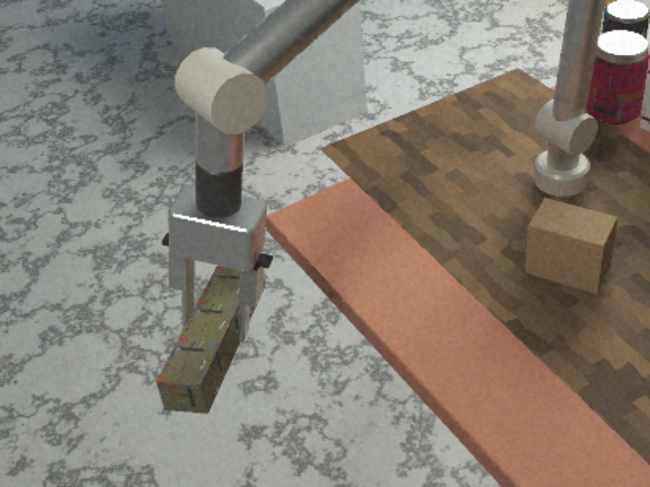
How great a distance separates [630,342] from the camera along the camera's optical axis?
0.99 meters

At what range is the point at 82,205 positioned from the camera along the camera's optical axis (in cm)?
232.4

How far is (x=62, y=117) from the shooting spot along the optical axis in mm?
2650

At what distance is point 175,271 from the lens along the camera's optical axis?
0.88m

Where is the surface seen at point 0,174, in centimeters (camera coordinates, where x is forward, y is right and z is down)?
(246.2, -86.9, -18.8)

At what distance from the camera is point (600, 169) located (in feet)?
4.01

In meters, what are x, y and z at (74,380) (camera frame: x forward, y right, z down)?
(1.885, -0.510, 0.280)

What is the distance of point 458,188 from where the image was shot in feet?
4.00

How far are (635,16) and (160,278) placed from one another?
122.8cm

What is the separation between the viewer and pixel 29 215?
231.6cm

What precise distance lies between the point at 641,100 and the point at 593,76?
7.9cm

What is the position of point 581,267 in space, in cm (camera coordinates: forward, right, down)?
(103.3, 29.7, 2.8)

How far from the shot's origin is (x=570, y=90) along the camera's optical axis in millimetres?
1094

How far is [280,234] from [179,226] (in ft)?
1.21

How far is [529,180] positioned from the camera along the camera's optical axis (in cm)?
121.8
